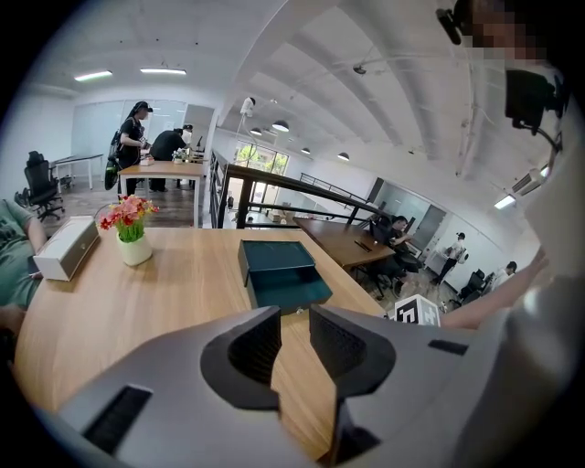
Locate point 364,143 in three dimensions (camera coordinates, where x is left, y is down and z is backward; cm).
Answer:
(-295.1, -396.2, -481.0)

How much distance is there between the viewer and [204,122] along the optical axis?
10.614 ft

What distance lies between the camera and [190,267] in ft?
1.209

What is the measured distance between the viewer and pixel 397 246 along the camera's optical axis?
197.9 cm

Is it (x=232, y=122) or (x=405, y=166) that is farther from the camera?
(x=232, y=122)

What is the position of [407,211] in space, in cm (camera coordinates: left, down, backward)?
(-453.3, -101.0, -460.2)

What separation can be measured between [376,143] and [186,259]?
6.754 metres

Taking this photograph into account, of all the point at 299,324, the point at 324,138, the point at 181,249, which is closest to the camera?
the point at 299,324

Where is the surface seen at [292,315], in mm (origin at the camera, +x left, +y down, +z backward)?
(6, 223, -357)

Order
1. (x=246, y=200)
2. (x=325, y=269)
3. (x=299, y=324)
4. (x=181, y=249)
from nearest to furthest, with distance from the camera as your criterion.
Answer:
(x=299, y=324) → (x=181, y=249) → (x=325, y=269) → (x=246, y=200)

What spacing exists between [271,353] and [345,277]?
23.29 inches

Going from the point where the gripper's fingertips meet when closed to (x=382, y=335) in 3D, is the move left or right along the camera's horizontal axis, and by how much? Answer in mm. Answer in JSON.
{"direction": "right", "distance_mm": 36}

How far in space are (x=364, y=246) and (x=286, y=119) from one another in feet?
20.260

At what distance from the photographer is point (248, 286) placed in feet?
1.210

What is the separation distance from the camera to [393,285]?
204.7 cm

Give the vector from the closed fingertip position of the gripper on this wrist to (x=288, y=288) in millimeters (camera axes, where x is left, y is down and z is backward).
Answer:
(27, 115, -323)

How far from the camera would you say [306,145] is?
19.945 feet

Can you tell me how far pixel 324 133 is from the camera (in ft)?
17.159

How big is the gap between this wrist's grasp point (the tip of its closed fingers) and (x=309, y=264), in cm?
37.4

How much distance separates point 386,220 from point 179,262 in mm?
1813

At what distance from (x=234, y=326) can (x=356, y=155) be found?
680.4cm

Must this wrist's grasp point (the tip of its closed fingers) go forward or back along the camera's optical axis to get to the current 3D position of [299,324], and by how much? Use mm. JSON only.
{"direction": "forward", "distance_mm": 232}

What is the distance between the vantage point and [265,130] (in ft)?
17.298

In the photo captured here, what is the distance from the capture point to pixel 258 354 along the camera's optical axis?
7.3cm

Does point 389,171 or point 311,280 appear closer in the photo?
point 311,280

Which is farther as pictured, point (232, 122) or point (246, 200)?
point (232, 122)

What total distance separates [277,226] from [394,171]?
558.7 centimetres
